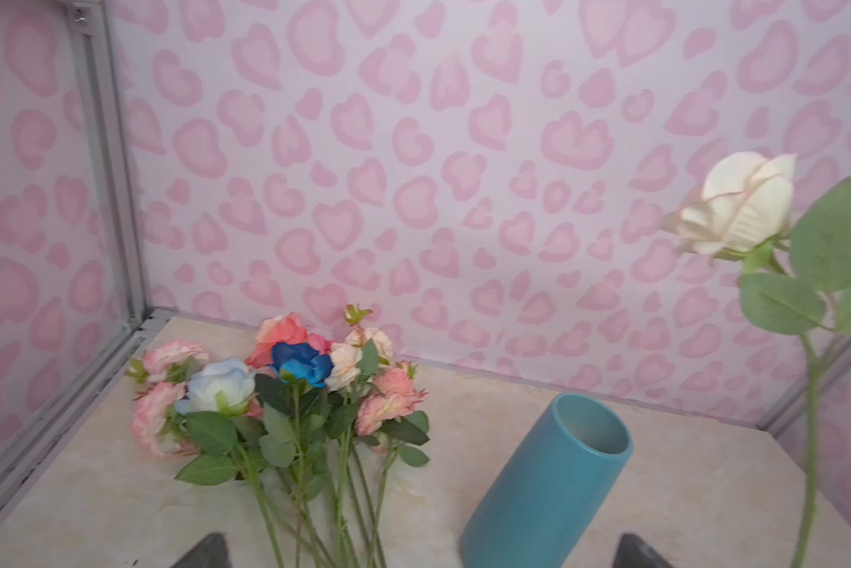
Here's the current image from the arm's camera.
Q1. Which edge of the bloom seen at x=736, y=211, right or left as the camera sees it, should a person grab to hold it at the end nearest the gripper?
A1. Left.

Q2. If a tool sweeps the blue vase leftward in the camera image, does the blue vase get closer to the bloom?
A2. No.

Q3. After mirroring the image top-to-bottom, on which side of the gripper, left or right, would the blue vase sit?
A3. Right.

